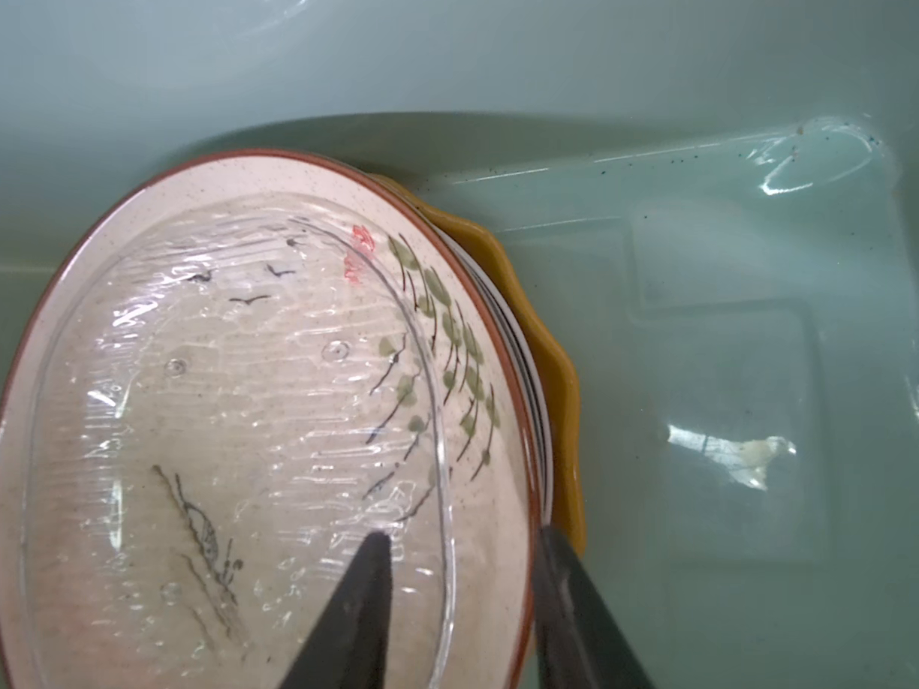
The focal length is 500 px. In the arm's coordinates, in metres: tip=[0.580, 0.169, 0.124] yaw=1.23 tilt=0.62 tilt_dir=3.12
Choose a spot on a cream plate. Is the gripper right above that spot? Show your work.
Cream plate: at (265, 396)
Spot straight below the gripper: (481, 503)
Error right in the image ≈ -0.073 m
Error up in the image ≈ 0.021 m
Image right, in the arm's axes = (cos(yaw), sin(yaw)) = (cos(1.23), sin(1.23)) = (0.334, 0.942)
Image up, in the arm's axes = (-sin(yaw), cos(yaw)) = (-0.942, 0.334)
Move = error right × image right + error up × image up = -0.073 × (0.334, 0.942) + 0.021 × (-0.942, 0.334) = (-0.044, -0.062) m
New position = tip + move = (0.580, 0.169) + (-0.044, -0.062) = (0.536, 0.107) m
Length of the move = √((-0.044)² + (-0.062)²) = 0.076 m
Lined up (within 0.02 m)? 0.076 ≥ 0.02, so no
